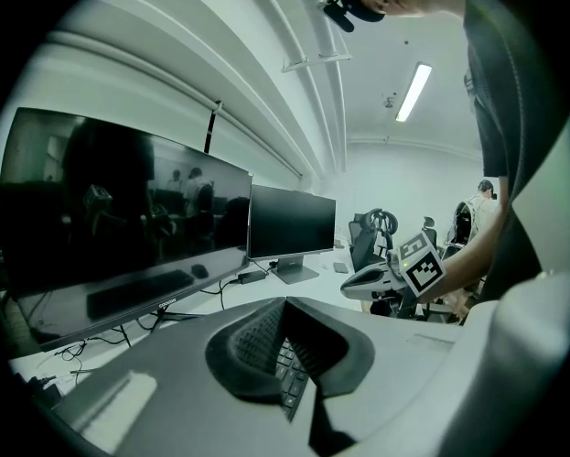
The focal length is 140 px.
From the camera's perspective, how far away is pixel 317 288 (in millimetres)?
595

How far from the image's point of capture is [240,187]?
442 mm

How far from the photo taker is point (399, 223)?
237.0 cm

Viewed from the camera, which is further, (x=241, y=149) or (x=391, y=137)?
(x=391, y=137)

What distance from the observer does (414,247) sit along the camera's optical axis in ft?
0.59

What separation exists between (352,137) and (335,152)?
1111 mm

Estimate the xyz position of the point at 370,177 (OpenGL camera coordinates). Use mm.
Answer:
(1807, 1097, -2567)

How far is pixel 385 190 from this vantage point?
2.45 meters

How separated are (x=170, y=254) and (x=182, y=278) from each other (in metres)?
0.07

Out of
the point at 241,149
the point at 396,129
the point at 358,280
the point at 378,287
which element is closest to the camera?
the point at 378,287

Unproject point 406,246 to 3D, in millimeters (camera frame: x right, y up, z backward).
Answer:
(223, -34, -203)

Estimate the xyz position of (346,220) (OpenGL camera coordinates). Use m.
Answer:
(1.308, 0.177, -2.797)

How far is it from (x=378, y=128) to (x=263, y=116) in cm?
276.2

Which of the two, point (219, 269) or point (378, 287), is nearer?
point (378, 287)

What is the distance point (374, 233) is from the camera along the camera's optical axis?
724 millimetres

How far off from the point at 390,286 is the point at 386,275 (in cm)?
2.9

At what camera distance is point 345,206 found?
9.196 ft

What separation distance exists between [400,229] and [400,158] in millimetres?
1532

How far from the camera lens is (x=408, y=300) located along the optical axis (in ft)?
0.59

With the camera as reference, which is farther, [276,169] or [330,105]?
[330,105]

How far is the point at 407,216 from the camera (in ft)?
7.52

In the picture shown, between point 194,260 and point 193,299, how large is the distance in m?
0.22

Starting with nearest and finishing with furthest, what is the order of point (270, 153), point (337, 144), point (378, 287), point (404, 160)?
1. point (378, 287)
2. point (270, 153)
3. point (337, 144)
4. point (404, 160)
